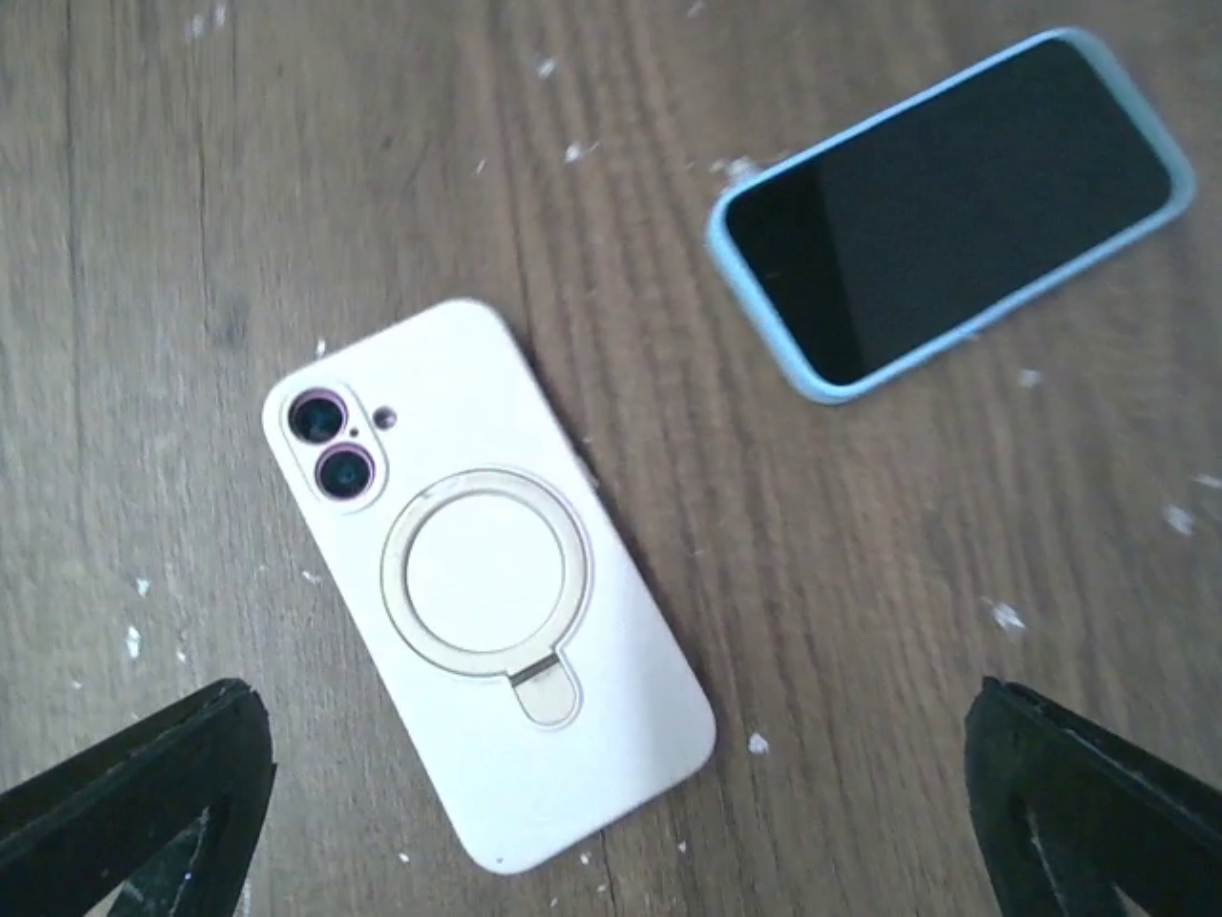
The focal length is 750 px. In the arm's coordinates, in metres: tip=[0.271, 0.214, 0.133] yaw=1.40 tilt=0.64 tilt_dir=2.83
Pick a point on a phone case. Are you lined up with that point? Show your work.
Phone case: pixel (728, 258)
Going straight down, the gripper lands at: (576, 662)
Gap right in the image ≈ 0.046 m
Gap up in the image ≈ 0.121 m
Image right, in the arm's axes = (cos(yaw), sin(yaw)) = (cos(1.40), sin(1.40)) = (0.170, 0.985)
Image up, in the arm's axes = (-sin(yaw), cos(yaw)) = (-0.985, 0.170)
Move = gap right × image right + gap up × image up = 0.046 × (0.170, 0.985) + 0.121 × (-0.985, 0.170) = (-0.111, 0.066) m
Goal = tip + move = (0.271, 0.214) + (-0.111, 0.066) = (0.160, 0.280) m
Length of the move = √((-0.111)² + 0.066²) = 0.129 m
Lined up (within 0.02 m)? 0.129 ≥ 0.02, so no
